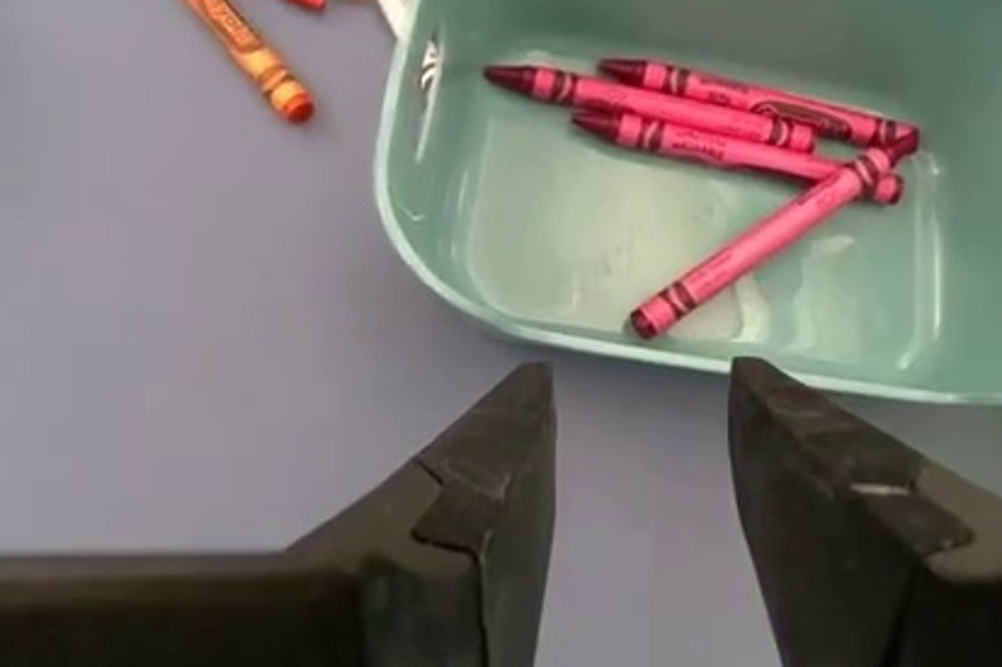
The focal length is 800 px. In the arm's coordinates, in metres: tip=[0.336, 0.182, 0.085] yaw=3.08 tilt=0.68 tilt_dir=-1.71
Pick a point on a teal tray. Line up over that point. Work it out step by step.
Teal tray: pixel (770, 127)
Where the gripper would land: (592, 466)
Gap right in the picture ≈ 0.048 m
Gap up in the picture ≈ 0.091 m
Picture right, in the arm's axes = (cos(yaw), sin(yaw)) = (cos(3.08), sin(3.08)) = (-0.998, 0.062)
Picture up, in the arm's axes = (-sin(yaw), cos(yaw)) = (-0.062, -0.998)
Move = gap right × picture right + gap up × picture up = 0.048 × (-0.998, 0.062) + 0.091 × (-0.062, -0.998) = (-0.054, -0.088) m
Target = tip + move = (0.336, 0.182) + (-0.054, -0.088) = (0.282, 0.094) m
Distance to move = √((-0.054)² + (-0.088)²) = 0.103 m
Already lined up (within 0.02 m)? 0.103 ≥ 0.02, so no
